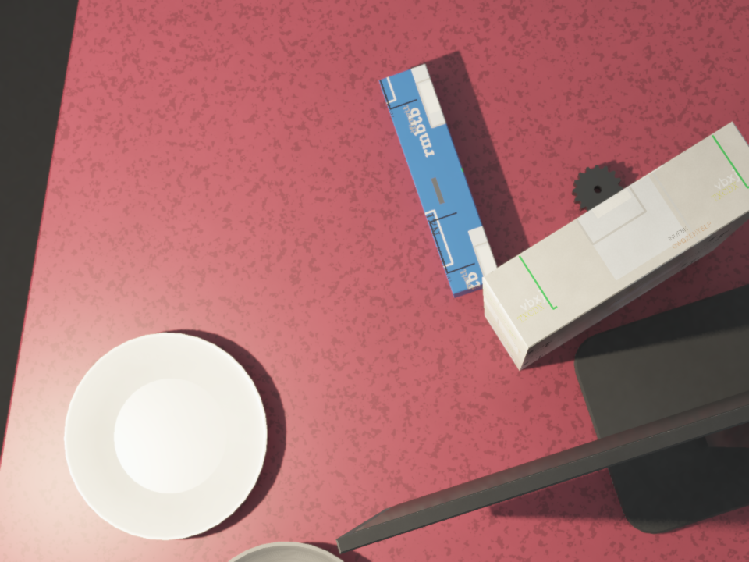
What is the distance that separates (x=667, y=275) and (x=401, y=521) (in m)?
0.463

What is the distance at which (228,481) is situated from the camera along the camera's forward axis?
47.17 inches

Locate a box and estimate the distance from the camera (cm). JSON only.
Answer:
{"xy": [620, 248], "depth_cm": 92.1}

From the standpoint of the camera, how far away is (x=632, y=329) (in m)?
1.187

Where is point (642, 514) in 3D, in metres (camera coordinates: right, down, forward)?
(0.218, 0.190, 1.170)

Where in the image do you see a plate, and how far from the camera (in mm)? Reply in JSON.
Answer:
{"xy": [165, 436], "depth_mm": 1215}

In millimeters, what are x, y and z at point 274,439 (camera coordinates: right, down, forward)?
(-84, 134, 1211)

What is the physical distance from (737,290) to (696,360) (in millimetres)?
67

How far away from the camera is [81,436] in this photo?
120.7cm

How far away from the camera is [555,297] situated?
3.022ft

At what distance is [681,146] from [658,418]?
0.754 ft

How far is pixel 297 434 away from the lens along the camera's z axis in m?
1.210

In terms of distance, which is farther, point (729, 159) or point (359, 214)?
point (359, 214)

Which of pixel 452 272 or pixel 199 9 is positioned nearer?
pixel 452 272

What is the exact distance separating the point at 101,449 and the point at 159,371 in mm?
82

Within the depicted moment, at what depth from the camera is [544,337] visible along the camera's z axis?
3.016ft

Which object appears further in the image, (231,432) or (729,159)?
(231,432)

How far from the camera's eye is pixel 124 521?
1193 millimetres

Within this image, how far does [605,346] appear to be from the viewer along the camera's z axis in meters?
1.187
